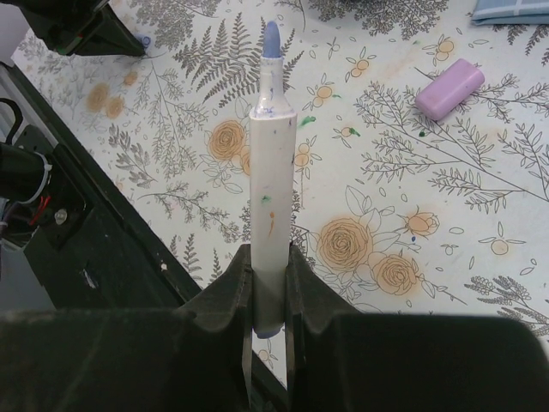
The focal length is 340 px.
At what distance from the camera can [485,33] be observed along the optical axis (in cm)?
23.6

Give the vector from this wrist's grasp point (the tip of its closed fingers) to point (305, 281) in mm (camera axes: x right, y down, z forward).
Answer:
(11, 2, -49)

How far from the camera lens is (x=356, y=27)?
0.281 metres

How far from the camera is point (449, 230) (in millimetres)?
220

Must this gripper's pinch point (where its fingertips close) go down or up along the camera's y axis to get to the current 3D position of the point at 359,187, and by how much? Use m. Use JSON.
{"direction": "up", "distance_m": 0.036}

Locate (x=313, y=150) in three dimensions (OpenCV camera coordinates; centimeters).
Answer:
(3.1, -4.8, 27.4)

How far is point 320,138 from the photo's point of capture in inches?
10.76

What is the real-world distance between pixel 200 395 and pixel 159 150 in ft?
1.077

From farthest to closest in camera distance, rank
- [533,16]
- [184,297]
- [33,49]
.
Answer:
[33,49]
[184,297]
[533,16]

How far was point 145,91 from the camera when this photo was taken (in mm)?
378

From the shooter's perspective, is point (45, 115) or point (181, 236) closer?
point (181, 236)

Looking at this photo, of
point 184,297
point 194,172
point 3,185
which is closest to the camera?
point 184,297

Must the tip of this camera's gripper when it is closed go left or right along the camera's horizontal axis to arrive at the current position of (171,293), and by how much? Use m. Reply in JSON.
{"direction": "left", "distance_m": 0.094}

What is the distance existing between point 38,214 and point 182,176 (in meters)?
0.209

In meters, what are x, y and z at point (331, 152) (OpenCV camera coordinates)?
(0.045, -0.045, 0.266)

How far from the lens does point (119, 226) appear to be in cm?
35.5

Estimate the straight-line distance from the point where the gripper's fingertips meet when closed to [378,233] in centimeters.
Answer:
11.6

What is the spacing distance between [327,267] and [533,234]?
5.09 inches

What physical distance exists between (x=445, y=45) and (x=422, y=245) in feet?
0.490

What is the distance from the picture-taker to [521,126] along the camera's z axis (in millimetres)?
214

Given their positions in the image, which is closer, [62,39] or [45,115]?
[62,39]

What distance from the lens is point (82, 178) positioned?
1.296 feet

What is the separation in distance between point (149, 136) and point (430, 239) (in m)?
0.290

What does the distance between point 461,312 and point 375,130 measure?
0.139m

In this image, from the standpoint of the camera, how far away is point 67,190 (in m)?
0.394

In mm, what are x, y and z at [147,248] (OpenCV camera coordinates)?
(-126, 38, 332)

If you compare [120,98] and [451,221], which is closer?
[451,221]
